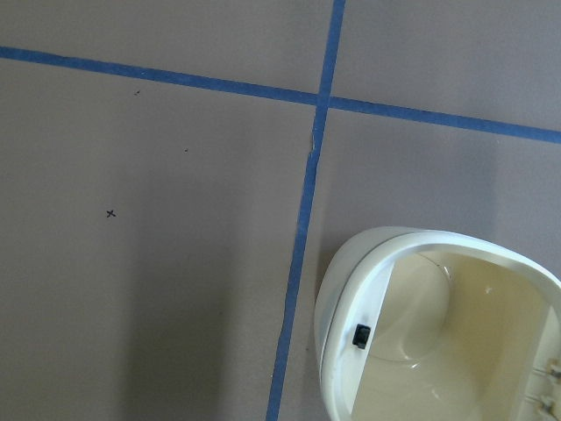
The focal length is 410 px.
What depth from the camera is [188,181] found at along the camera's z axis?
354 mm

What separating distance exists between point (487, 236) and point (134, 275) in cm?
31.2

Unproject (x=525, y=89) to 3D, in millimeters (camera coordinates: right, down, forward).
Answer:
(212, -104, 351)

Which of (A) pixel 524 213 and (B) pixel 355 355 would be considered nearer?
(B) pixel 355 355

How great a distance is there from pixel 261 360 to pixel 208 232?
0.12 meters

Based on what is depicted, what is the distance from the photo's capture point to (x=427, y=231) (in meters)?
0.22

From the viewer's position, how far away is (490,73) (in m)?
0.35

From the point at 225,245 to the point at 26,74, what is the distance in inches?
9.00

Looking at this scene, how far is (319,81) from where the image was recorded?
13.83 inches

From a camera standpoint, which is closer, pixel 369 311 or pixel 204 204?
pixel 369 311

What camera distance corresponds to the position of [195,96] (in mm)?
352

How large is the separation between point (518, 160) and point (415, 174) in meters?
0.09

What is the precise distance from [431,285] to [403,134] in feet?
0.43

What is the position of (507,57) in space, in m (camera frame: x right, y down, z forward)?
(0.196, -0.132, 0.351)

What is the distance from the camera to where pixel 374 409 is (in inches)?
12.60

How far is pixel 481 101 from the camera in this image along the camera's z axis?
352mm

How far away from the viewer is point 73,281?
1.169ft

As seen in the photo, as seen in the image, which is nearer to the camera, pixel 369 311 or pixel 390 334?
pixel 369 311

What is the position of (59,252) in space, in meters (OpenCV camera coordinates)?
(-0.195, 0.038, 0.356)

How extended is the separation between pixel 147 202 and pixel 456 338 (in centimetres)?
28.8

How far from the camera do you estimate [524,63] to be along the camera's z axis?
0.35 m
